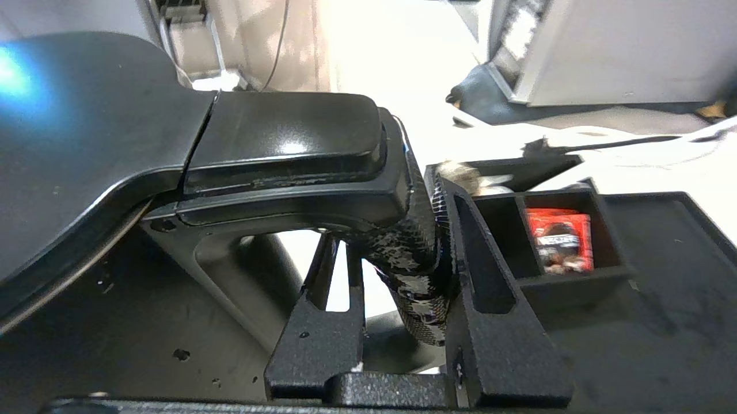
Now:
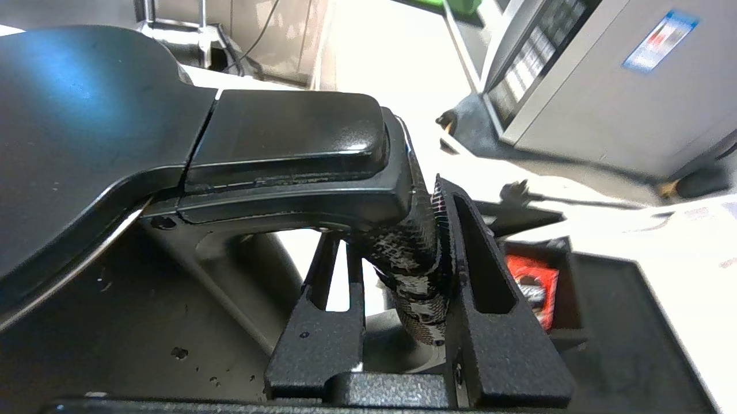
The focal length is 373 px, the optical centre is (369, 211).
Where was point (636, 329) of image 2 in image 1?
[695, 261]
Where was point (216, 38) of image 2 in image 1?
[237, 77]
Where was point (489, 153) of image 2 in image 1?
[504, 119]
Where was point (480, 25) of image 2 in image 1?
[475, 1]
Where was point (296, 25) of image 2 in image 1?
[306, 48]
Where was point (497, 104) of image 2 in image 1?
[501, 68]
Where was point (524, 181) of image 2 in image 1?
[542, 138]
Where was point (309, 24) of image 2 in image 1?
[318, 43]
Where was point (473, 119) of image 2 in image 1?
[480, 89]
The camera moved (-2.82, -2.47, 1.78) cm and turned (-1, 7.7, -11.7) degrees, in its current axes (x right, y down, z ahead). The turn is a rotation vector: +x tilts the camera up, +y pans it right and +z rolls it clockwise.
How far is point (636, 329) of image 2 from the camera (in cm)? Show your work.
Same point in image 1: (695, 261)
Lens distortion: small
Corrected for the turn = (695, 261) rotated by (1, -7.7, 11.7) degrees = (601, 304)
Parallax in x = 601 - 636 = -35 px
Pixels from centre = 601 - 369 = 232 px
Depth = (focal length * move right - pixels from centre * move ahead) / parallax = (373 * (-2.82) - 232 * 1.78) / (-35) = (-1051.86 - 412.96) / (-35) = -1464.82 / (-35) = 41.9 cm
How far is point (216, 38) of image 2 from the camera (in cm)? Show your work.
Same point in image 1: (237, 77)
Lens distortion: small
Corrected for the turn = (237, 77) rotated by (1, -7.7, 11.7) degrees = (210, 31)
Parallax in y = 31 - 38 = -7 px, too small to triangulate
Estimated depth ≈ 122.3 cm
